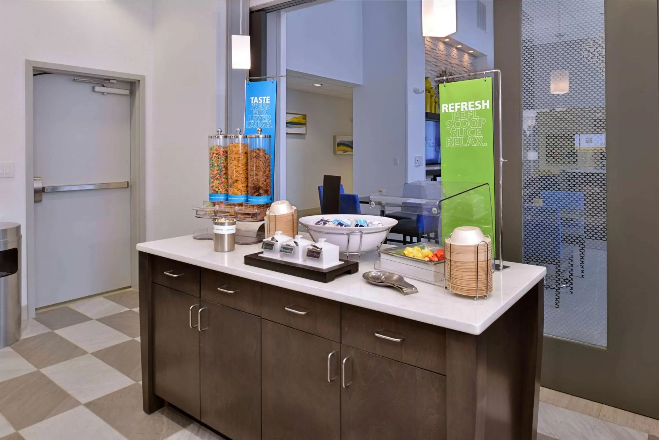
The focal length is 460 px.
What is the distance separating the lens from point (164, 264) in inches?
90.2

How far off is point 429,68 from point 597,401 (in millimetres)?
5479

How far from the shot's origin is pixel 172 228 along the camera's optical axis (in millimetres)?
4453

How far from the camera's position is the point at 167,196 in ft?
14.7

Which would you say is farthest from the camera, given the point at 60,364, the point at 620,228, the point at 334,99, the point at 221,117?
the point at 334,99

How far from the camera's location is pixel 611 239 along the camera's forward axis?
2465mm

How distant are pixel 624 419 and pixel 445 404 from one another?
1.63 metres

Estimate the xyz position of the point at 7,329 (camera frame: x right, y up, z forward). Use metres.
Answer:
(-2.29, -0.78, 3.29)

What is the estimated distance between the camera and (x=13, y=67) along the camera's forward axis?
11.9 feet

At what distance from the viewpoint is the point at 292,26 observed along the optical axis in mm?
5625

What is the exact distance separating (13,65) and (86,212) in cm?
136

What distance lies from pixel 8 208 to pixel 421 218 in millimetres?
3230

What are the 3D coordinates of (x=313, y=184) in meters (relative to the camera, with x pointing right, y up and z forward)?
(-0.30, 0.68, 8.80)

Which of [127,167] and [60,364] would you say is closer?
[60,364]

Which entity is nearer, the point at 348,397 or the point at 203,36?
the point at 348,397

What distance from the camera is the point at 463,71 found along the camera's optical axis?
7859mm

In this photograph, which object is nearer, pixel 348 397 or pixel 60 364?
pixel 348 397

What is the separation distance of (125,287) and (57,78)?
81.3 inches

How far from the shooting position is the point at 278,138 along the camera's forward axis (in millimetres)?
4254

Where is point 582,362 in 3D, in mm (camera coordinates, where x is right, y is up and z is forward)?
(1407, -794, 2572)

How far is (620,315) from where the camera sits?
2455mm

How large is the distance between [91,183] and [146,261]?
7.98ft

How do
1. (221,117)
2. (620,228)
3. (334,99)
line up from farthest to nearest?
(334,99), (221,117), (620,228)
